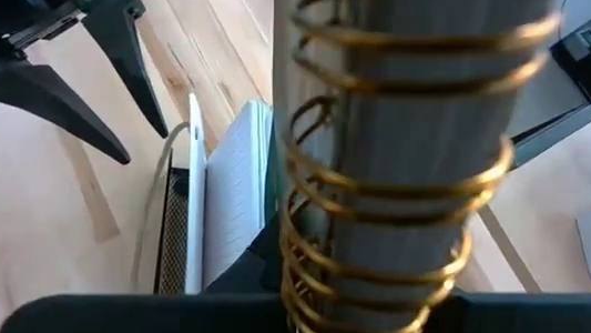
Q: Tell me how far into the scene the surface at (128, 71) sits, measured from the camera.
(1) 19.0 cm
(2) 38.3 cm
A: 1
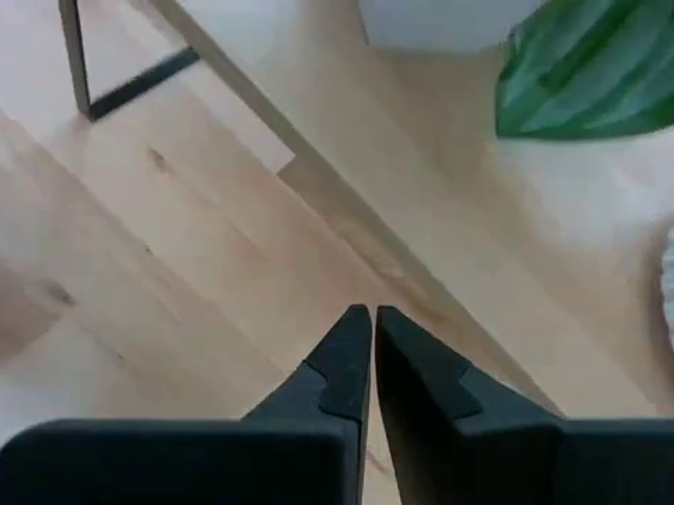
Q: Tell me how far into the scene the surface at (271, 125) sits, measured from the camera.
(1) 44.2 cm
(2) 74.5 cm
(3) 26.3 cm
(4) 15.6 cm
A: 4
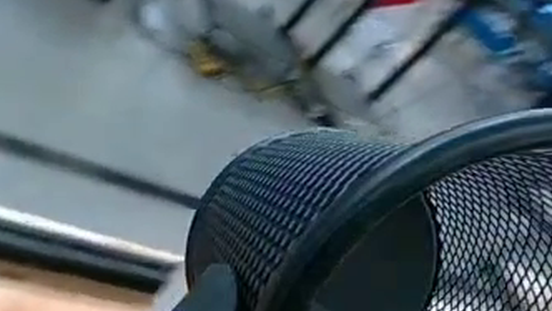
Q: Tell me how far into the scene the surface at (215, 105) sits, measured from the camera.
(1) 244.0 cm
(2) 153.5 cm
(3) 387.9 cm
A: 1
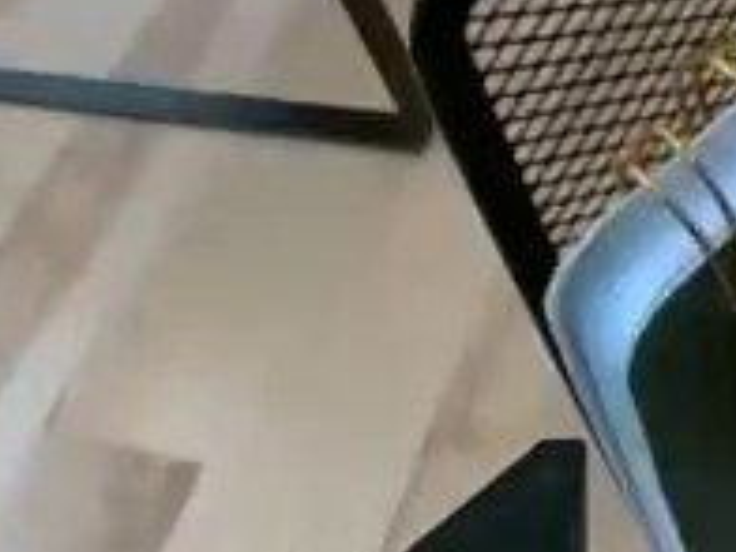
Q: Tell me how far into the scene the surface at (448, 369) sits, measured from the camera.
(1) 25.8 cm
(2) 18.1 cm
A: 1
